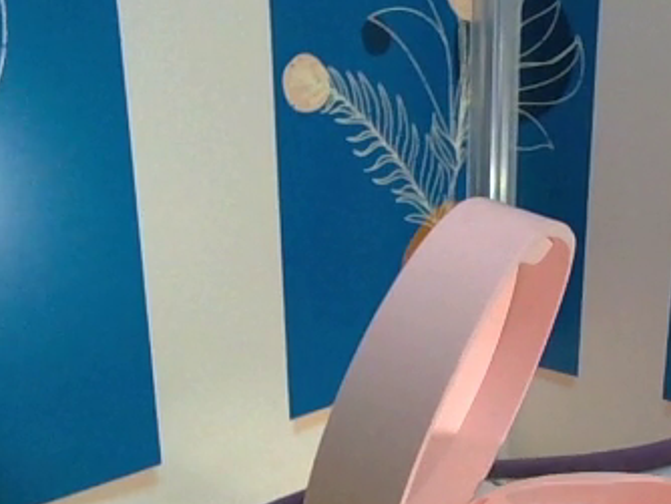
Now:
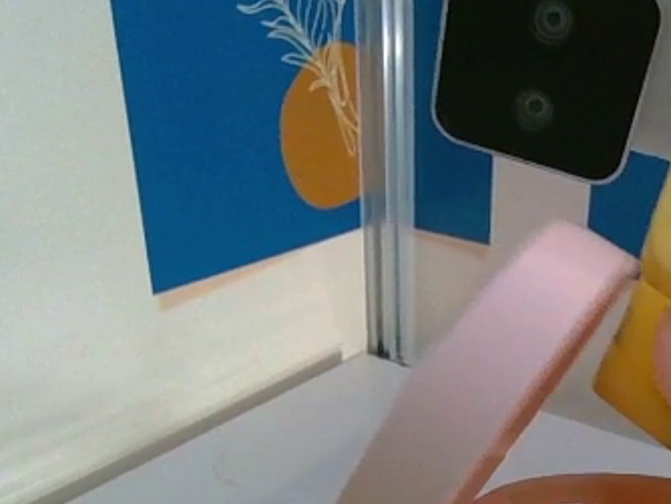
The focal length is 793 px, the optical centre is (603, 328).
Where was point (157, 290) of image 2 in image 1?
[293, 415]
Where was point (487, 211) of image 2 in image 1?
[575, 346]
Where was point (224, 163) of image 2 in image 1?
[354, 307]
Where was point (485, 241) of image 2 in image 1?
[573, 373]
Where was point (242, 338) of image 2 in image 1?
hidden
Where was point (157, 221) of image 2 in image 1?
[298, 358]
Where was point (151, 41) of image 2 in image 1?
[305, 212]
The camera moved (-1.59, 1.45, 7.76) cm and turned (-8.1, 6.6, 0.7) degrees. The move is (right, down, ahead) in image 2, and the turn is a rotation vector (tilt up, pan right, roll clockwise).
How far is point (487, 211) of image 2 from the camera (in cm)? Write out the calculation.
In image 1: (575, 346)
Lens distortion: small
Corrected for the turn = (575, 346) rotated by (8.1, -6.6, -0.7) degrees = (482, 234)
Disparity in y = 234 - 211 = 23 px
Pixels from centre = 234 - 328 = -94 px
Depth = (focal length * move down - pixels from centre * move ahead) / disparity = (793 * 1.45 - (-94) * 7.76) / 23 = (1149.85 - (-729.44)) / 23 = 1879.29 / 23 = 81.7 cm
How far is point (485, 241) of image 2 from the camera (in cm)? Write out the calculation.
In image 1: (573, 373)
Lens distortion: small
Corrected for the turn = (573, 373) rotated by (8.1, -6.6, -0.7) degrees = (480, 261)
Disparity in y = 261 - 241 = 20 px
Pixels from centre = 261 - 328 = -67 px
Depth = (focal length * move down - pixels from centre * move ahead) / disparity = (793 * 1.45 - (-67) * 7.76) / 20 = (1149.85 - (-519.92)) / 20 = 1669.77 / 20 = 83.5 cm
